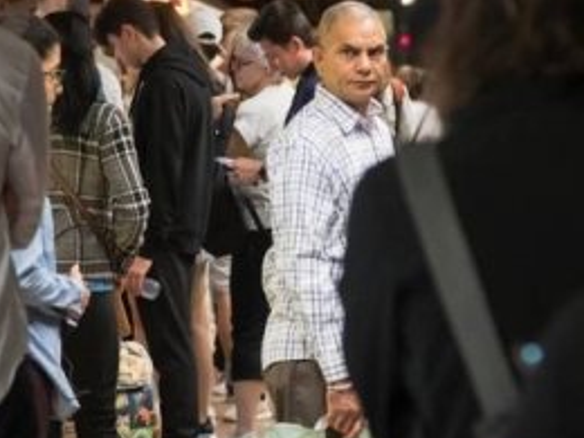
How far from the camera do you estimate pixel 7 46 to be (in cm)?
459

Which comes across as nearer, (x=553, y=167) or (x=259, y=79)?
(x=553, y=167)

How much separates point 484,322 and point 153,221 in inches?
261

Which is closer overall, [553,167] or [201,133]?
[553,167]

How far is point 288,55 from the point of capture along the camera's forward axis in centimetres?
984

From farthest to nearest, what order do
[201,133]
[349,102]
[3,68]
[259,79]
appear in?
[259,79] > [201,133] > [349,102] > [3,68]

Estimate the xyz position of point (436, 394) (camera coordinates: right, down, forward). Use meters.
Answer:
(0.16, 0.19, 2.83)

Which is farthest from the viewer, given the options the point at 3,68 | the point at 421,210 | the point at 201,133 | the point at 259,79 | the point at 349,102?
the point at 259,79

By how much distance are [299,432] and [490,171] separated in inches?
83.4

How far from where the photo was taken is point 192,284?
9691mm

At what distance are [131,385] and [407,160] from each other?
15.3ft

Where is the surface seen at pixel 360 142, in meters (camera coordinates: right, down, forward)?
(0.16, -0.18, 5.87)

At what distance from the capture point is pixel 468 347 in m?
2.72

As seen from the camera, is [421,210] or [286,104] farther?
[286,104]

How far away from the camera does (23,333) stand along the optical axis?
4.68 meters

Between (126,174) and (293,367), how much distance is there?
1713 millimetres

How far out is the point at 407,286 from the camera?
2.82 m

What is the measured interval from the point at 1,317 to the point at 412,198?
6.34 feet

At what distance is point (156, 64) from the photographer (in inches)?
363

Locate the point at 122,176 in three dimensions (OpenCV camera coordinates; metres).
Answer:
(-0.50, -0.12, 7.43)

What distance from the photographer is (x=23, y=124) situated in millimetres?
4630

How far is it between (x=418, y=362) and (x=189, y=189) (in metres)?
6.45

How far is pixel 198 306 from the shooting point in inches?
408
